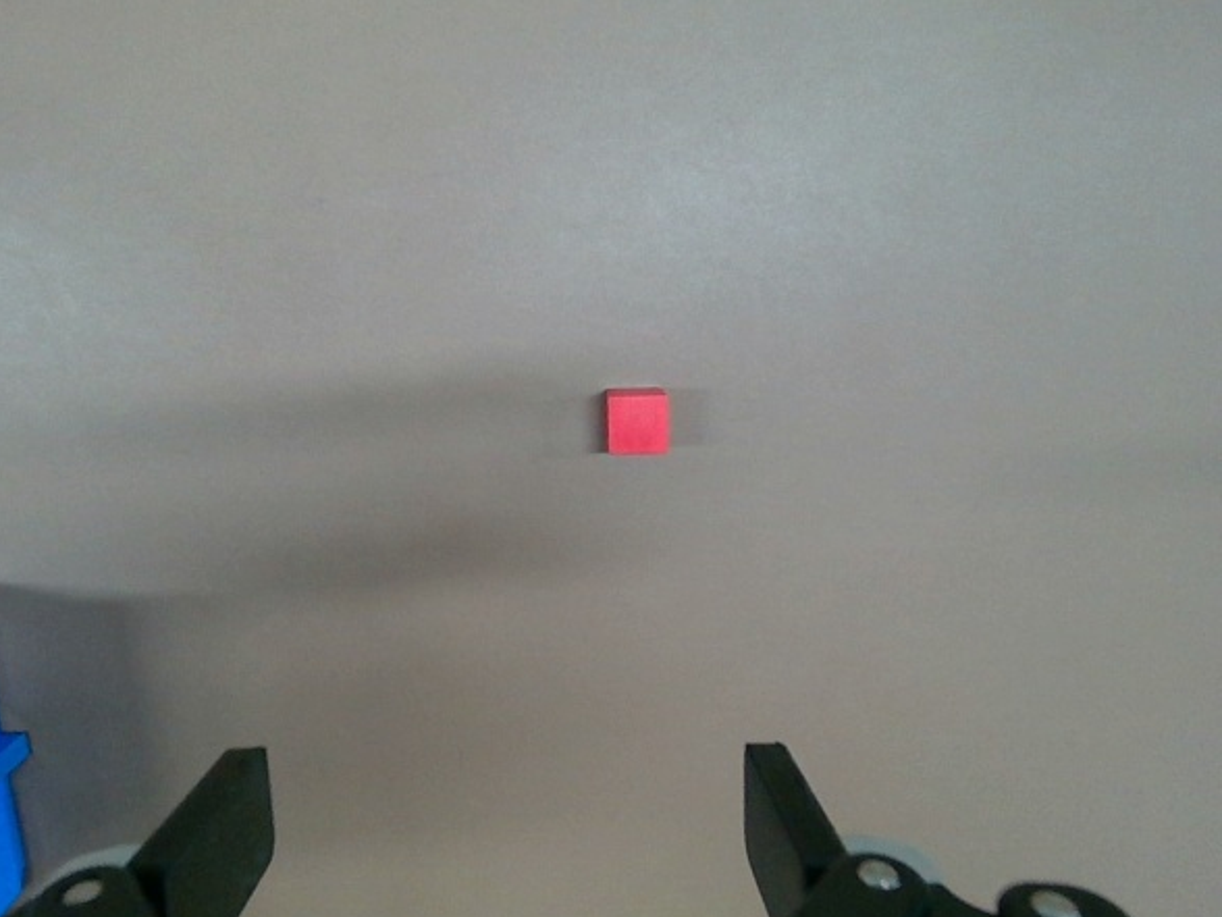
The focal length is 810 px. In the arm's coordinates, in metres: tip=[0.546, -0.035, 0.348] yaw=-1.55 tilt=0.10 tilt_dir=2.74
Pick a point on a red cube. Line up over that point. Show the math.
Red cube: pixel (632, 421)
Spot straight below the gripper: (562, 442)
Error right in the picture: about 0.042 m
Error up in the picture: about 0.019 m
Picture right, in the arm's axes = (cos(yaw), sin(yaw)) = (cos(-1.55), sin(-1.55)) = (0.021, -1.000)
Picture up, in the arm's axes = (-sin(yaw), cos(yaw)) = (1.000, 0.021)
Move = error right * picture right + error up * picture up = 0.042 * (0.021, -1.000) + 0.019 * (1.000, 0.021) = (0.020, -0.042) m
Target = tip + move = (0.546, -0.035) + (0.020, -0.042) = (0.566, -0.077) m
Length of the move = sqrt(0.020^2 + (-0.042)^2) = 0.047 m
Already lined up (within 0.02 m)? 0.047 >= 0.02, so no
